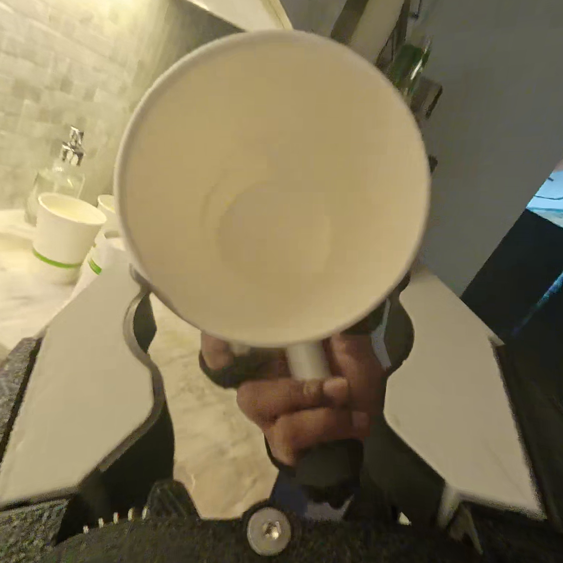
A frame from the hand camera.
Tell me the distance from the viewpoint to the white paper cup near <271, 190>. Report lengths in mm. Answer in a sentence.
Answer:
Seen from the camera, the white paper cup near <271, 190> lies at a depth of 119 mm.
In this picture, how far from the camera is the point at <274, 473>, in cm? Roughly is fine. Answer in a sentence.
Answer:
The range from the camera to the point at <274, 473> is 45 cm.
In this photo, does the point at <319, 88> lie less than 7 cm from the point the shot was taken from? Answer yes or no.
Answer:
no
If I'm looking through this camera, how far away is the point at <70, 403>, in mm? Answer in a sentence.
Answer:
The camera sees the point at <70, 403> at a depth of 73 mm.
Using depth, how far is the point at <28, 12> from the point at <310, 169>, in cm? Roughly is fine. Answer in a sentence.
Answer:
The real-world distance between the point at <28, 12> and the point at <310, 169> is approximately 65 cm.
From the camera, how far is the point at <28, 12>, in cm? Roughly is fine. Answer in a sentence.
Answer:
The point at <28, 12> has a depth from the camera of 54 cm.
